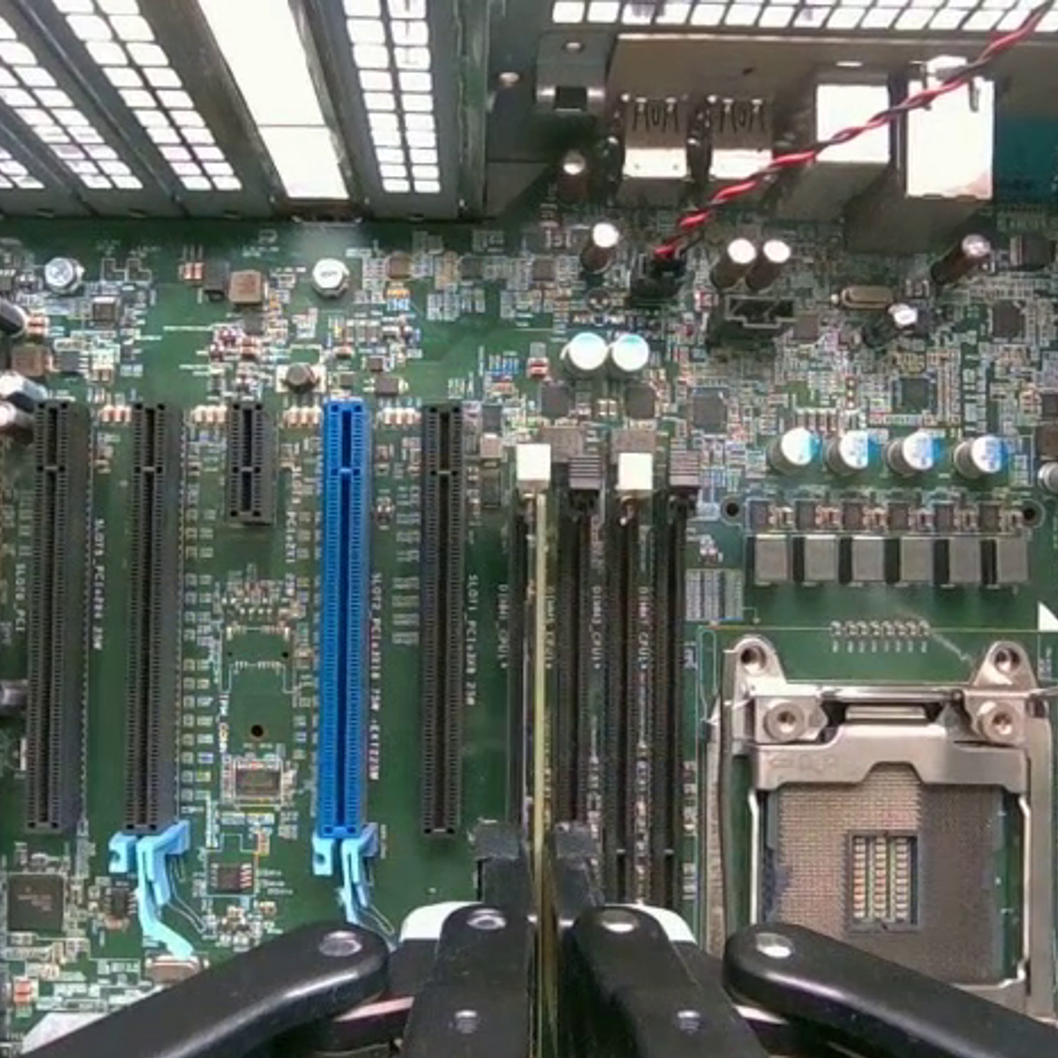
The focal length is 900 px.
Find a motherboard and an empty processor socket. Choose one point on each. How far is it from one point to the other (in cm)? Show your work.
Motherboard: pixel (259, 343), depth ≈ 19.6 cm
Empty processor socket: pixel (884, 839), depth ≈ 19.2 cm
Gap across the image ≈ 17.4 cm
Depth gap = 19.6 − 19.2 = 0.4 cm
Distance = √(gap across the image² + depth gap²) = √(17.4² + 0.4²) = 17.4 cm
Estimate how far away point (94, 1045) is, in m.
0.08
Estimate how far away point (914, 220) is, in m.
0.18
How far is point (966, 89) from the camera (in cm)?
17.0
